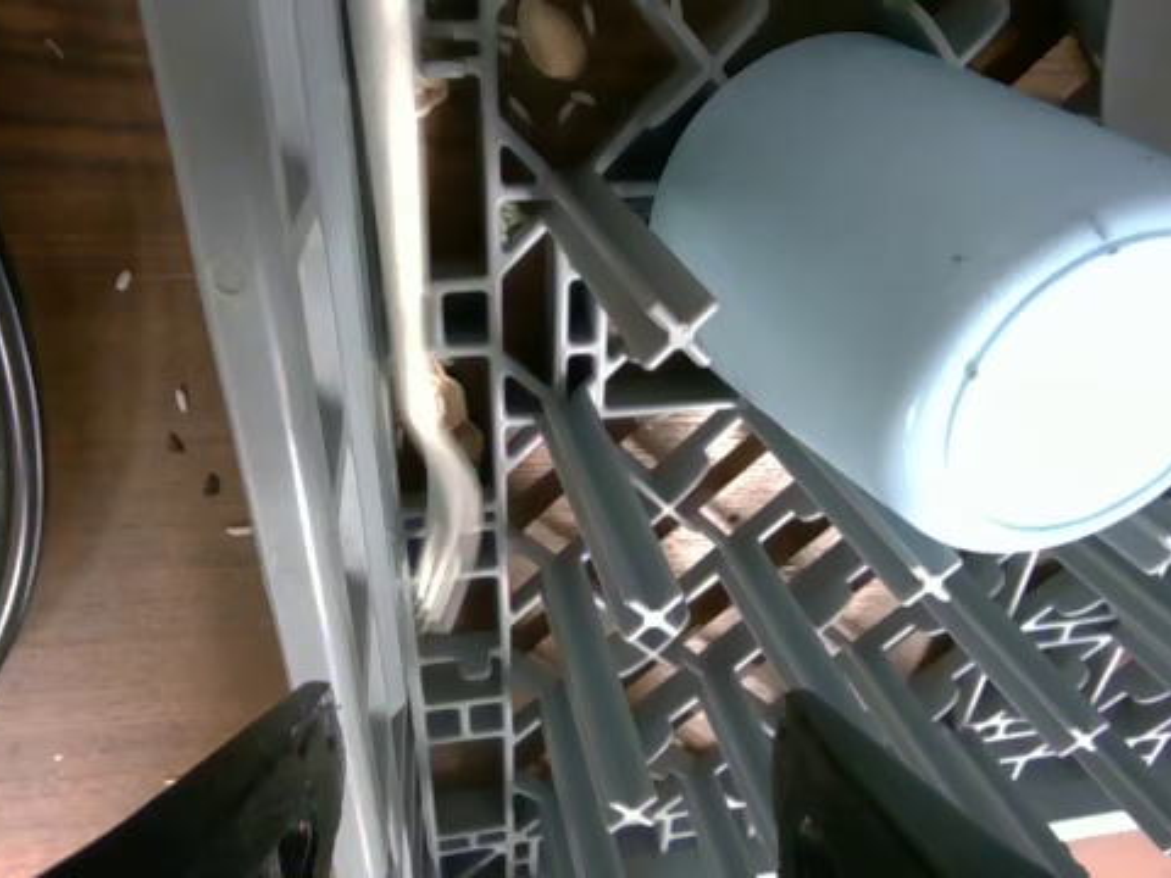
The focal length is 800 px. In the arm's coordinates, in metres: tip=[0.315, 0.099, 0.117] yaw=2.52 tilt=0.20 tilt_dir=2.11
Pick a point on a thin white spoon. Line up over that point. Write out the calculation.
Thin white spoon: at (420, 367)
Where the gripper would land: (463, 363)
Gap right in the image ≈ -0.010 m
Gap up in the image ≈ -0.001 m
Image right, in the arm's axes = (cos(yaw), sin(yaw)) = (cos(2.52), sin(2.52)) = (-0.813, 0.582)
Image up, in the arm's axes = (-sin(yaw), cos(yaw)) = (-0.582, -0.813)
Move = gap right · image right + gap up · image up = -0.010 · (-0.813, 0.582) + (-0.001) · (-0.582, -0.813) = (0.009, -0.005) m
New position = tip + move = (0.315, 0.099) + (0.009, -0.005) = (0.324, 0.094) m
Length of the move = √(0.009² + (-0.005)²) = 0.010 m
Already lined up (within 0.02 m)? 0.010 < 0.02, so yes
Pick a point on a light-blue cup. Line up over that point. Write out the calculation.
Light-blue cup: at (969, 291)
Where the gripper would land: (463, 363)
Gap right in the image ≈ 0.060 m
Gap up in the image ≈ 0.043 m
Image right, in the arm's axes = (cos(yaw), sin(yaw)) = (cos(2.52), sin(2.52)) = (-0.813, 0.582)
Image up, in the arm's axes = (-sin(yaw), cos(yaw)) = (-0.582, -0.813)
Move = gap right · image right + gap up · image up = 0.060 · (-0.813, 0.582) + 0.043 · (-0.582, -0.813) = (-0.074, 0.000) m
New position = tip + move = (0.315, 0.099) + (-0.074, 0.000) = (0.241, 0.099) m
Length of the move = √((-0.074)² + 0.000²) = 0.074 m
Already lined up (within 0.02 m)? 0.074 ≥ 0.02, so no
